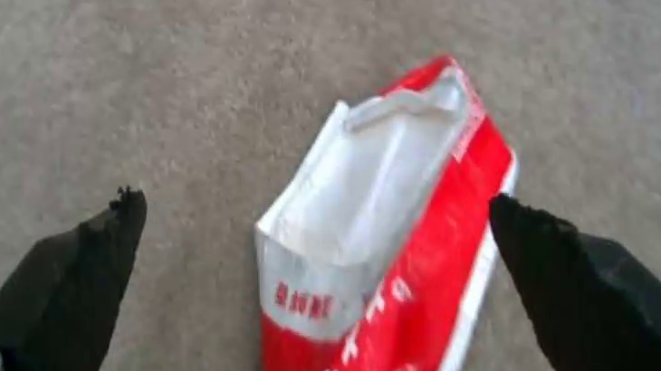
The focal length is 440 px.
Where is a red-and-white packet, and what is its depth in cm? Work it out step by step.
Pixel: (381, 273)
Opposite edges: (255, 233), (481, 306)
Size in pixels = √((481 − 255)² + (306 − 233)²) = 237 px
Real size ≈ 10.2 cm
Depth = focal length × real size / size in pixels = 440 × 10.2 / 237 = 18.9 cm
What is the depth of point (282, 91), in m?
0.213
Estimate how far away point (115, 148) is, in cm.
18.9
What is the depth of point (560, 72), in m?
0.253
